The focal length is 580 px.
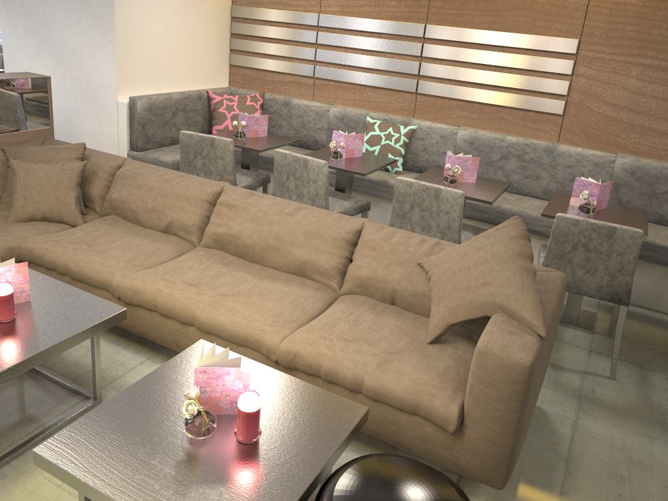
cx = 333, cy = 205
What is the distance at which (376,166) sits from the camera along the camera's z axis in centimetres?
365

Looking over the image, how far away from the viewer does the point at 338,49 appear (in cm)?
463

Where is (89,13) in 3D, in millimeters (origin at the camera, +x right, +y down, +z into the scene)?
(-1719, -1349, 4058)

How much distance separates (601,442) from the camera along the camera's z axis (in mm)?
2336

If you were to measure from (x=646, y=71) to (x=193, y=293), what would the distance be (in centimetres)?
313

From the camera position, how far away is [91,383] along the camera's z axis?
2.39 meters

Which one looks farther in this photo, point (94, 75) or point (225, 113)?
point (225, 113)

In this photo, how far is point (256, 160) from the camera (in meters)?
4.17

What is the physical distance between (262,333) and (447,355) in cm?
69

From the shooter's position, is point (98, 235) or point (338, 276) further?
point (98, 235)

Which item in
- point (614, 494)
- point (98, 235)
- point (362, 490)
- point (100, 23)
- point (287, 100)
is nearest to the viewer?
point (362, 490)

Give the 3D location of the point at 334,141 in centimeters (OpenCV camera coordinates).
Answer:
(1, -40, 368)

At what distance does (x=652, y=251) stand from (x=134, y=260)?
2.88m

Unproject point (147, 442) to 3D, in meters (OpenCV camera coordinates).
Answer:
(-0.50, 0.63, 1.54)

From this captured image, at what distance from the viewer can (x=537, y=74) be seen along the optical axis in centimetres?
398

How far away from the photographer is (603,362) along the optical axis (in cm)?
292

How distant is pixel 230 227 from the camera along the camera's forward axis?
8.94ft

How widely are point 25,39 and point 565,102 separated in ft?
13.2

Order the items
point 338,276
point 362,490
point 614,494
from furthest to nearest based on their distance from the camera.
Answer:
1. point 338,276
2. point 614,494
3. point 362,490

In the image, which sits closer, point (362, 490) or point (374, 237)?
point (362, 490)

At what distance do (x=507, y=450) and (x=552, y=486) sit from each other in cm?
44

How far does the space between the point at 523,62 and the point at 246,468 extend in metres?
3.37

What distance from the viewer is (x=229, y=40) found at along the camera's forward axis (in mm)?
5083
